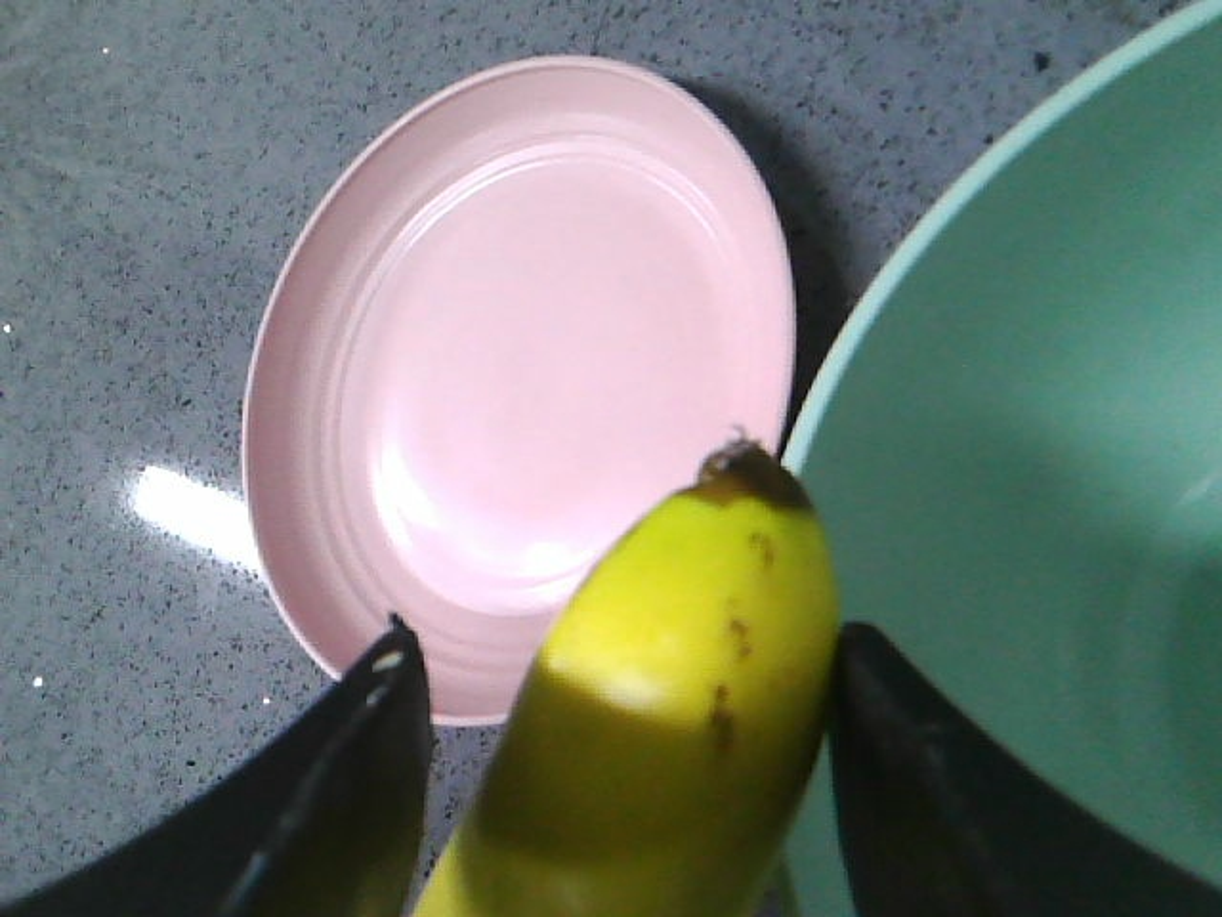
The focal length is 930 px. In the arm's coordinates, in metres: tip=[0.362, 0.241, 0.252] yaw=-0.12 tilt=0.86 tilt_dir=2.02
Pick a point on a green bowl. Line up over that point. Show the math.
Green bowl: at (1007, 438)
Going straight down, the gripper lands at: (624, 692)
Error right in the image ≈ 0.039 m
Error up in the image ≈ 0.045 m
Image right, in the arm's axes = (cos(yaw), sin(yaw)) = (cos(-0.12), sin(-0.12)) = (0.993, -0.120)
Image up, in the arm's axes = (-sin(yaw), cos(yaw)) = (0.120, 0.993)
Move = error right × image right + error up × image up = 0.039 × (0.993, -0.120) + 0.045 × (0.120, 0.993) = (0.044, 0.040) m
New position = tip + move = (0.362, 0.241) + (0.044, 0.040) = (0.406, 0.281) m
Distance to move = √(0.044² + 0.040²) = 0.059 m
Already lined up (within 0.02 m)? 0.059 ≥ 0.02, so no
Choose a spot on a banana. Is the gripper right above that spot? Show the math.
Banana: at (646, 774)
Going straight down, the gripper lands at: (624, 692)
Error right in the image ≈ 0.012 m
Error up in the image ≈ -0.010 m
Image right, in the arm's axes = (cos(yaw), sin(yaw)) = (cos(-0.12), sin(-0.12)) = (0.993, -0.120)
Image up, in the arm's axes = (-sin(yaw), cos(yaw)) = (0.120, 0.993)
Move = error right × image right + error up × image up = 0.012 × (0.993, -0.120) + (-0.010) × (0.120, 0.993) = (0.011, -0.011) m
New position = tip + move = (0.362, 0.241) + (0.011, -0.011) = (0.373, 0.230) m
Distance to move = √(0.011² + (-0.011)²) = 0.016 m
Lined up (within 0.02 m)? 0.016 < 0.02, so yes
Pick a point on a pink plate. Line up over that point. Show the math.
Pink plate: at (531, 306)
Going straight down, the gripper lands at: (624, 692)
Error right in the image ≈ -0.097 m
Error up in the image ≈ 0.128 m
Image right, in the arm's axes = (cos(yaw), sin(yaw)) = (cos(-0.12), sin(-0.12)) = (0.993, -0.120)
Image up, in the arm's axes = (-sin(yaw), cos(yaw)) = (0.120, 0.993)
Move = error right × image right + error up × image up = -0.097 × (0.993, -0.120) + 0.128 × (0.120, 0.993) = (-0.081, 0.139) m
New position = tip + move = (0.362, 0.241) + (-0.081, 0.139) = (0.281, 0.380) m
Distance to move = √((-0.081)² + 0.139²) = 0.161 m
Already lined up (within 0.02 m)? 0.161 ≥ 0.02, so no
